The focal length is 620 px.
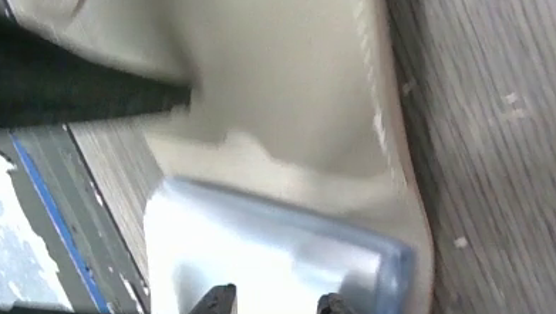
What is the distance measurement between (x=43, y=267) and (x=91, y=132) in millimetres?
154

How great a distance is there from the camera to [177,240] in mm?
189

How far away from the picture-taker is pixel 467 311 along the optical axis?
0.134 meters

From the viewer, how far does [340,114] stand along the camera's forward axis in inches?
5.32

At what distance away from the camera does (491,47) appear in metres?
0.109

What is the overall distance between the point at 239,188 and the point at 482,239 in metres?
0.074

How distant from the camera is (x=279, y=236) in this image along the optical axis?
157 millimetres

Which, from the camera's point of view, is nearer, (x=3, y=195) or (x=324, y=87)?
(x=324, y=87)

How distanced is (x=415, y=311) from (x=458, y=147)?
40mm

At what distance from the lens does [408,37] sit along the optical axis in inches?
4.77

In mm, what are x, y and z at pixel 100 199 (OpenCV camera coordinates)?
(-77, 19, 268)

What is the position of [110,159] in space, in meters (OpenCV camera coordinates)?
(-0.066, 0.002, 0.244)

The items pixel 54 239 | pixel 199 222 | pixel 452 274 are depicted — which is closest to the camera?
pixel 452 274

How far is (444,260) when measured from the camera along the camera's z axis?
134mm

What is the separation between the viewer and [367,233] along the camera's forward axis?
0.468 ft

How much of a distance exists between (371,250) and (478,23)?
54 millimetres

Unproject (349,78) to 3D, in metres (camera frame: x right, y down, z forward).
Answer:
(0.015, -0.016, 0.129)

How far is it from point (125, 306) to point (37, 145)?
0.286 feet

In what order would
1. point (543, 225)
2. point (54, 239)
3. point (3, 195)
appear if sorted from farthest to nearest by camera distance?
1. point (3, 195)
2. point (54, 239)
3. point (543, 225)

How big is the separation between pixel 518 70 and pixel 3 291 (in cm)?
46.6

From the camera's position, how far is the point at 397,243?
135 millimetres

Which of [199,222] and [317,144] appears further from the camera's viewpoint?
[199,222]
